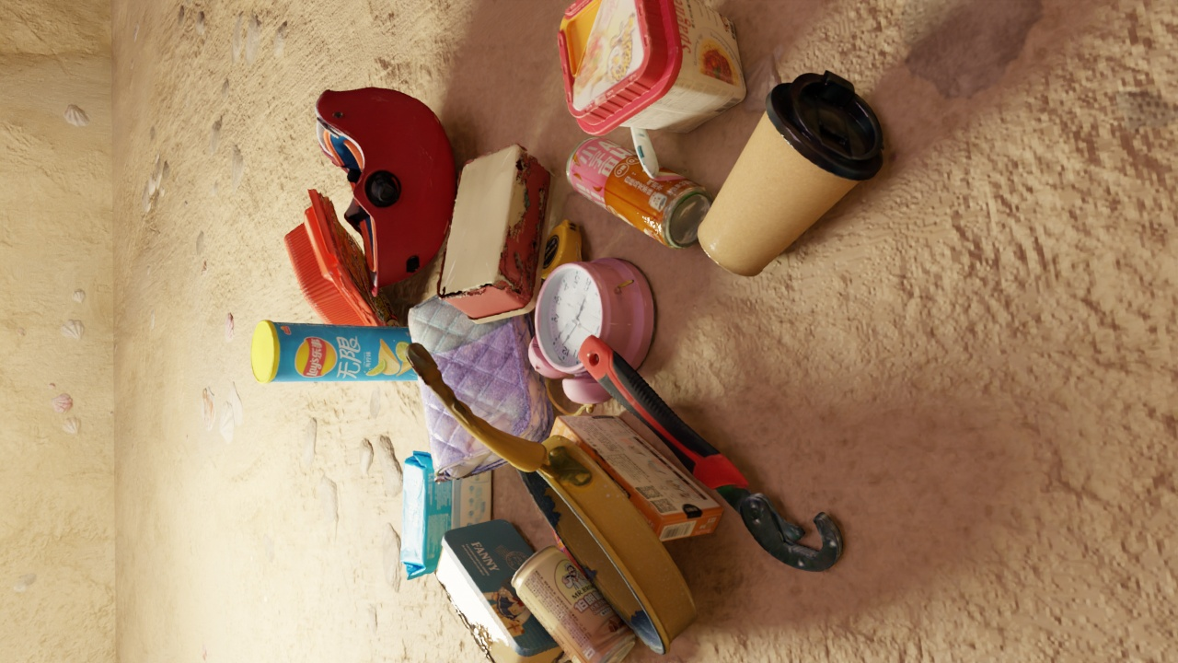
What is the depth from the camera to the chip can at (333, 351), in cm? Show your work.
Edges: (250, 352), (407, 350)
Actual size across the line of sight ≈ 18.5 cm
Apparent size = √((407 − 250)² + (352 − 350)²) = 157 px
Focal length ≈ 840 px
Distance from the camera = focal length × actual size ÷ apparent size = 840 × 18.5 ÷ 157 = 99.0 cm
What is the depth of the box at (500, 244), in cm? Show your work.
Edges: (515, 144), (479, 322)
Actual size across the line of sight ≈ 18.1 cm
Apparent size = √((515 − 479)² + (322 − 144)²) = 182 px
Distance from the camera = focal length × actual size ÷ apparent size = 840 × 18.1 ÷ 182 = 83.5 cm
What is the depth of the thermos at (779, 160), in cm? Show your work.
Edges: (700, 244), (867, 103)
Actual size across the line of sight ≈ 15.9 cm
Apparent size = √((867 − 700)² + (244 − 103)²) = 219 px
Distance from the camera = focal length × actual size ÷ apparent size = 840 × 15.9 ÷ 219 = 61.0 cm
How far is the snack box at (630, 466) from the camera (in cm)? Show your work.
Edges: (582, 415), (705, 534)
Actual size across the line of sight ≈ 14.8 cm
Apparent size = √((705 − 582)² + (534 − 415)²) = 171 px
Distance from the camera = focal length × actual size ÷ apparent size = 840 × 14.8 ÷ 171 = 72.7 cm
